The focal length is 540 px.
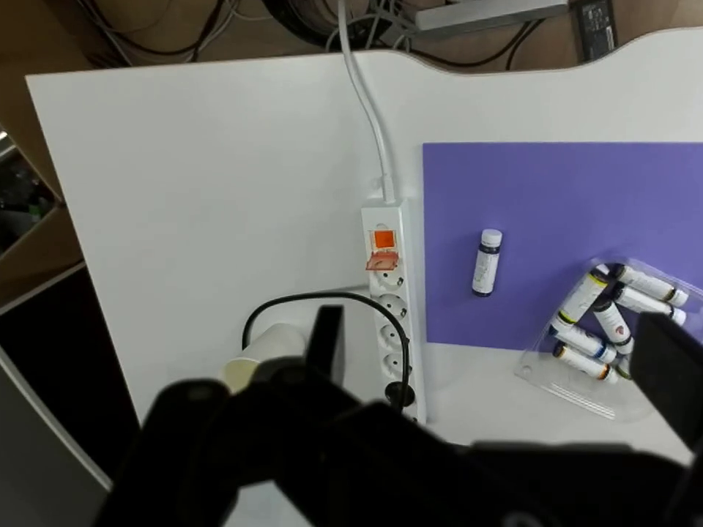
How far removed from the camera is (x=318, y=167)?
63.8cm

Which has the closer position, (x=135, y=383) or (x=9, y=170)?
(x=135, y=383)

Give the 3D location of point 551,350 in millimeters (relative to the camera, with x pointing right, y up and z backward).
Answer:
(242, -105, -633)

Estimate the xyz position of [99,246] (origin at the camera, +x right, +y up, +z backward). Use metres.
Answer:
(-0.352, 0.024, -0.783)

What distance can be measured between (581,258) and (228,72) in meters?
0.452

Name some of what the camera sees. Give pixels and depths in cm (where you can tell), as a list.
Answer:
- white power strip (392, 307): 65.4 cm
- mat (564, 194): 56.6 cm
- clear box (593, 401)

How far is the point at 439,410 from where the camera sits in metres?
0.734

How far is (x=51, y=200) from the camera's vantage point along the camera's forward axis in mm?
1249

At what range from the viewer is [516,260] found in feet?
2.008

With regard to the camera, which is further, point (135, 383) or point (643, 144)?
point (135, 383)

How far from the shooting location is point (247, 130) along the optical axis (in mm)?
646

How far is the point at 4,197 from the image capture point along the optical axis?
127.7 cm

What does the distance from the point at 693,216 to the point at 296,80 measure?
44.9 cm

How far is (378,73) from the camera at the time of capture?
57.5cm

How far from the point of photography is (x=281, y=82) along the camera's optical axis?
610 mm

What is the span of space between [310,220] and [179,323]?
0.909 ft

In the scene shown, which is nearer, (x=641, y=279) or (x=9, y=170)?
(x=641, y=279)

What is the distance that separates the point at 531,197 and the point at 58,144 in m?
0.602
